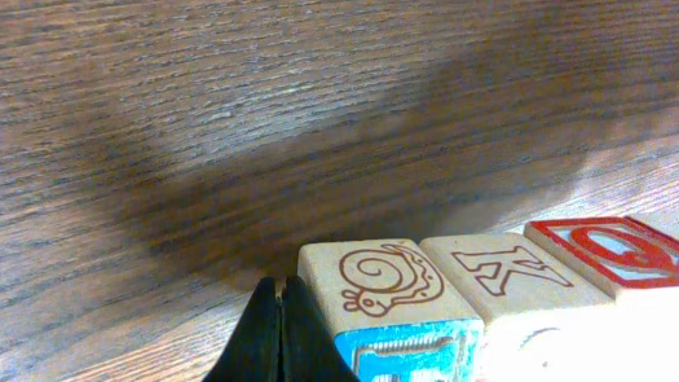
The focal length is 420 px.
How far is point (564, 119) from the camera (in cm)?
13.4
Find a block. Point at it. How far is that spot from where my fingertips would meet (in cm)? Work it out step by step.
Where the fingertips would meet: pixel (281, 298), depth ≈ 9.5 cm
Block: pixel (404, 323), depth ≈ 7.6 cm
Ahead = object depth − fingertip depth = 7.6 − 9.5 = -1.9 cm
Right of the fingertips ≈ 2.3 cm
Down from the fingertips ≈ -0.2 cm
Total distance = √(ahead² + right² + down²) = √((-1.9)² + 2.3² + (-0.2)²) = 3.0 cm
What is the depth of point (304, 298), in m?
0.082
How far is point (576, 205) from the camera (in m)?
0.150
